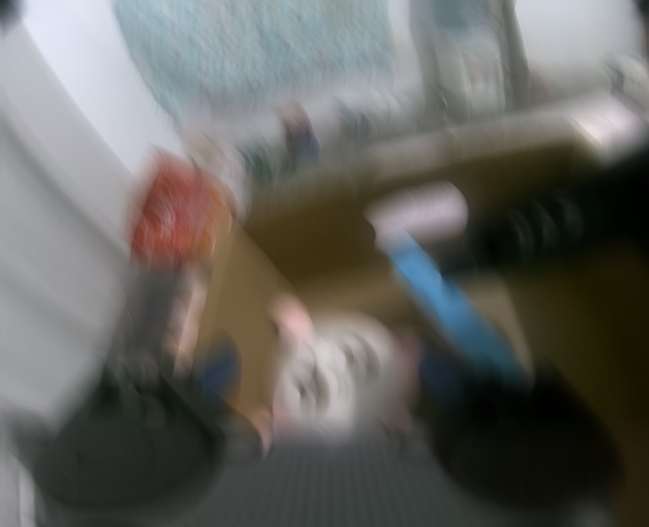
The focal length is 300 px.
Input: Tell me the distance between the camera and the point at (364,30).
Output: It's about 1.121m away.
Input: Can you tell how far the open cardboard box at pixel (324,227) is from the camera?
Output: It's 0.248m away.
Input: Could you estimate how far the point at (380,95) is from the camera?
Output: Approximately 1.420m.
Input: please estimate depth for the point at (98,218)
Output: It's about 1.021m away.
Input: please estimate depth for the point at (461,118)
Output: I'd say 1.212m.
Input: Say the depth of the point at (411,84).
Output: Estimated at 1.379m.
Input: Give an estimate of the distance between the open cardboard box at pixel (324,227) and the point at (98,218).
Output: About 1.269m apart.
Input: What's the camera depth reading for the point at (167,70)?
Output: About 1.092m from the camera.
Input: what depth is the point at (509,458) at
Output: Approximately 0.046m.
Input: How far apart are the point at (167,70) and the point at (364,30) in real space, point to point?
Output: Straight line: 0.984m.
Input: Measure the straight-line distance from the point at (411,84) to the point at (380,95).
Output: About 0.193m apart.
